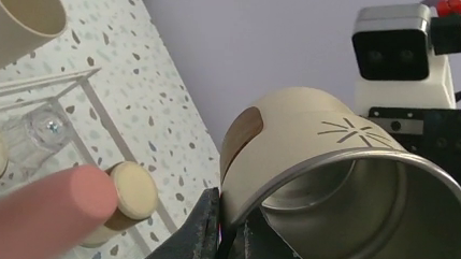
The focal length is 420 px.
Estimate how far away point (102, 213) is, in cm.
36.7
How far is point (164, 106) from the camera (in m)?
0.81
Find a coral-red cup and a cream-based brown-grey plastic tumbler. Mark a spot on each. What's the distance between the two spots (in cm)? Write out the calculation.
Coral-red cup: pixel (33, 225), depth ≈ 36.1 cm
Cream-based brown-grey plastic tumbler: pixel (29, 13), depth ≈ 48.0 cm
Difference across the image ≈ 22.6 cm
Depth difference = 48.0 − 36.1 = 11.9 cm
Distance = √(difference across the image² + depth difference²) = √(22.6² + 11.9²) = 25.5 cm
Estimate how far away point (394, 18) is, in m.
0.23
